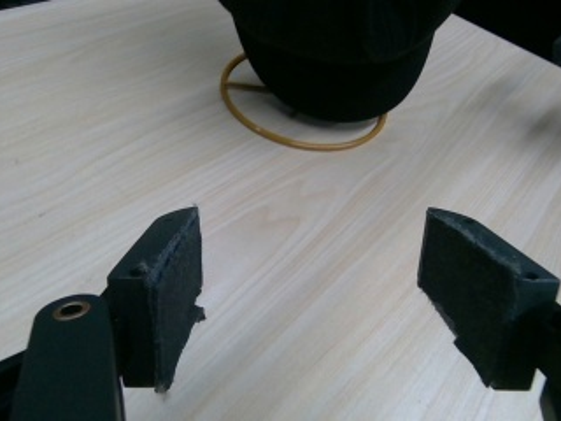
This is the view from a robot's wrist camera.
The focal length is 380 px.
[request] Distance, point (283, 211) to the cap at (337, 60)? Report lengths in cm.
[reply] 10.8 centimeters
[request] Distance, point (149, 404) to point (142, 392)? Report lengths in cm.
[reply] 0.7 centimeters
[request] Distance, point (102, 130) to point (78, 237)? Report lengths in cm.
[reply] 10.0 centimeters
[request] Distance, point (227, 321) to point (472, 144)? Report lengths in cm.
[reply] 28.6 centimeters
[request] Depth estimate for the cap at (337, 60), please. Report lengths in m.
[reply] 0.252 meters
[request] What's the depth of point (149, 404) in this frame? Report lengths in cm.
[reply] 18.5 centimeters
